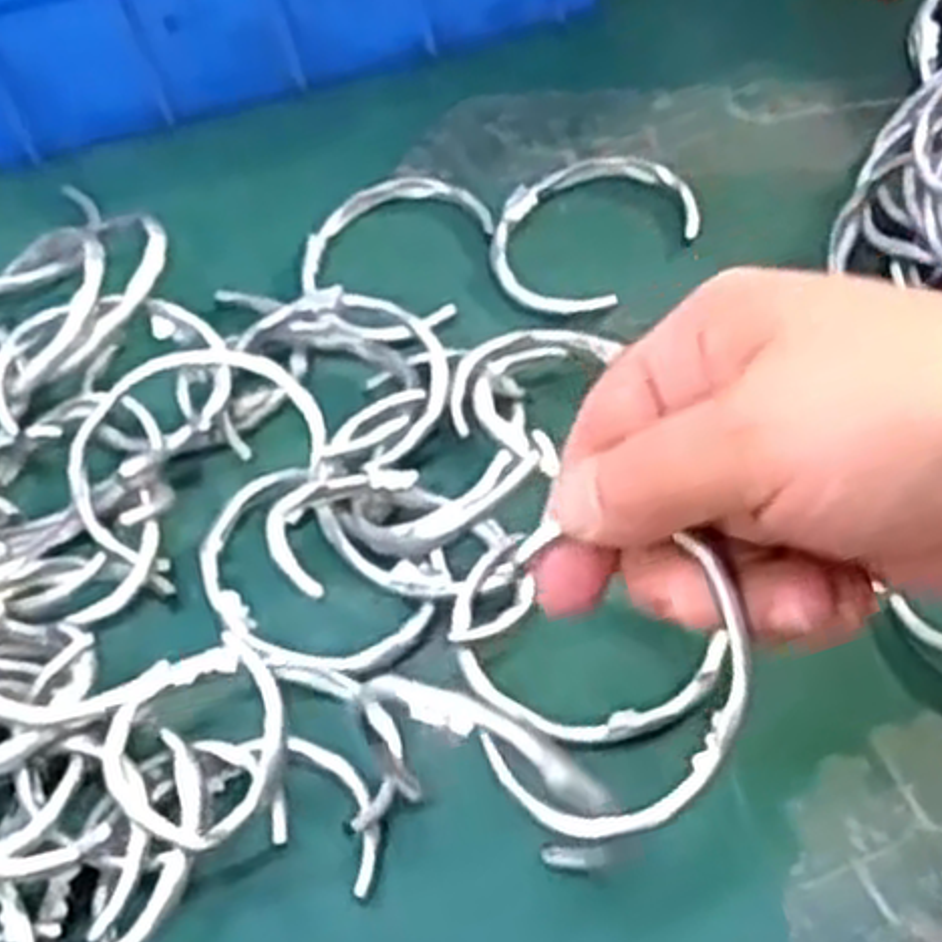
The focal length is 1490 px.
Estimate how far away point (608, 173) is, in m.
0.456
